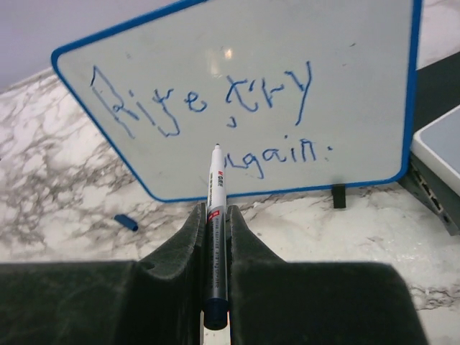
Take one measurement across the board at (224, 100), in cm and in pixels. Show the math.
Real size ~ 30.4 cm
Edges: (77, 100), (413, 100)
Size in the image = 413 - 77 = 336 px
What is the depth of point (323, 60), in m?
0.210
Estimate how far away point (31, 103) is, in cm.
66.1
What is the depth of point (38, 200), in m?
0.508
